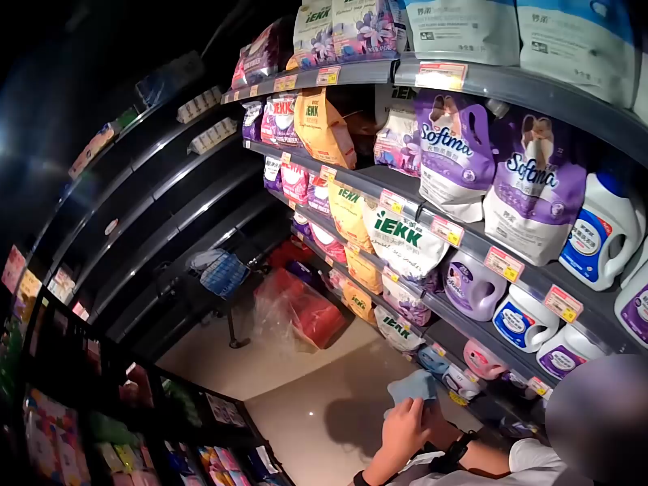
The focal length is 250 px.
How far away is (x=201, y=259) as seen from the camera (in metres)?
1.72

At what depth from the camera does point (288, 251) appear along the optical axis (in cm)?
225.2

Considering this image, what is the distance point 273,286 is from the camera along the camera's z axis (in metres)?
1.73

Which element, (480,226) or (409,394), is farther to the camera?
(409,394)

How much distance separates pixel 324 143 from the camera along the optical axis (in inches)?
24.00

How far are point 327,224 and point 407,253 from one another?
460 mm

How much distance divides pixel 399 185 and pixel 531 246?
0.34 meters

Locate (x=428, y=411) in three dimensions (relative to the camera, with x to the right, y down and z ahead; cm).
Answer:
(20.0, 32.5, 37.2)

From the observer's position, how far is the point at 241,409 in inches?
56.57

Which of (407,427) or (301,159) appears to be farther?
(301,159)

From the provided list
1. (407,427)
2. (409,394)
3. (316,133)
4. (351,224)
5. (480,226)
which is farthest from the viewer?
(351,224)

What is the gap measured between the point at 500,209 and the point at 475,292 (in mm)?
302

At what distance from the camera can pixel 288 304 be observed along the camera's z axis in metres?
1.65

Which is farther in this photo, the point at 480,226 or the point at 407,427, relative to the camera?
the point at 480,226

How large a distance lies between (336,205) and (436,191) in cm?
48.2

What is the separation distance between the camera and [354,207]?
0.81 m

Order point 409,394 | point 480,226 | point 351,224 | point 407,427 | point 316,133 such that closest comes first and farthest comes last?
1. point 407,427
2. point 480,226
3. point 409,394
4. point 316,133
5. point 351,224

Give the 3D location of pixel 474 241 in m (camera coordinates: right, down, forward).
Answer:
(0.282, -0.007, 0.410)

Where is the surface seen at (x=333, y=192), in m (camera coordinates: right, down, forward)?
(0.034, -0.178, 0.874)

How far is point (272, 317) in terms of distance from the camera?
163.3 centimetres

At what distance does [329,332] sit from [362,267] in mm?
720

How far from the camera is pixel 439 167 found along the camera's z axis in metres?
0.41

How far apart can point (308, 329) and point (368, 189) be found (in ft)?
4.05
